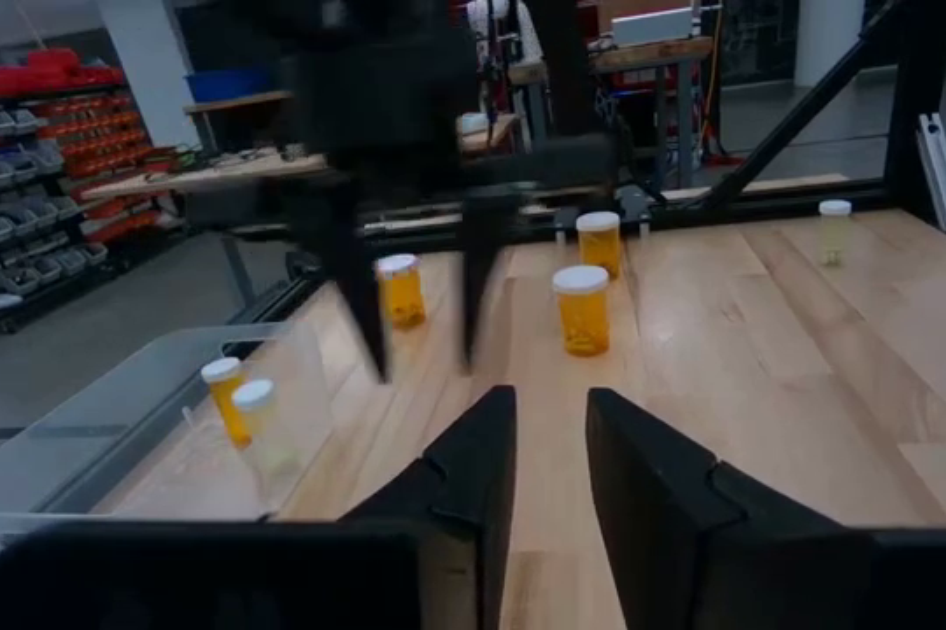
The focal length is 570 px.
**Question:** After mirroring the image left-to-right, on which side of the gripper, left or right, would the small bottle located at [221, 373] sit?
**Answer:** Right.

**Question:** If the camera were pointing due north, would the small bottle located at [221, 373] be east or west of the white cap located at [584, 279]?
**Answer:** West.

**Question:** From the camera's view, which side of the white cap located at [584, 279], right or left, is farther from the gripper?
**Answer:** Right.

